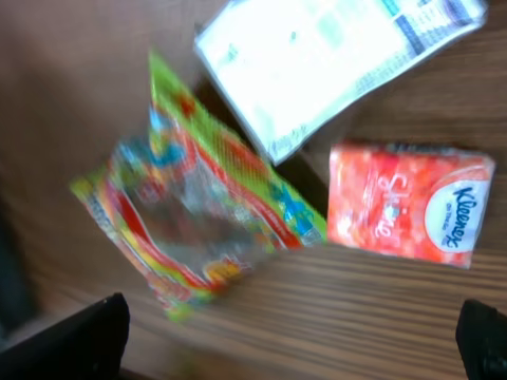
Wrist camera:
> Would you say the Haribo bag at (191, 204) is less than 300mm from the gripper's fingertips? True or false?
true
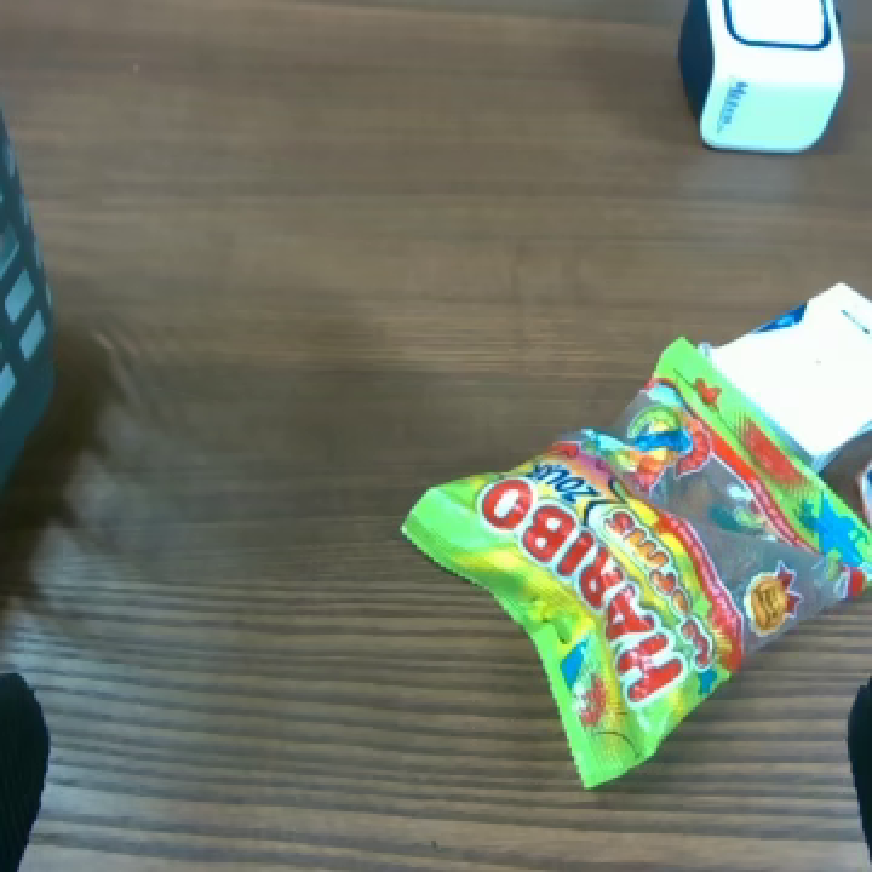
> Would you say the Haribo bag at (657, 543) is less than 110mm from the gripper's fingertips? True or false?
false
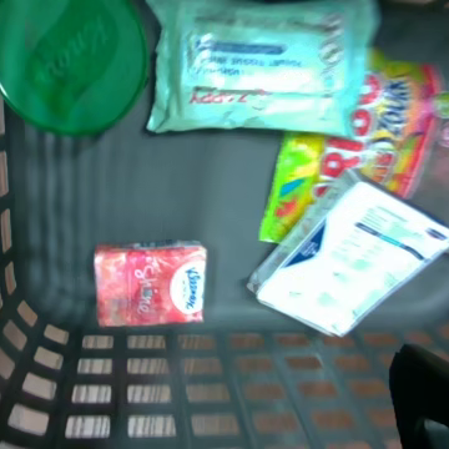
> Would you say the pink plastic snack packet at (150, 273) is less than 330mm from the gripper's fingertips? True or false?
true
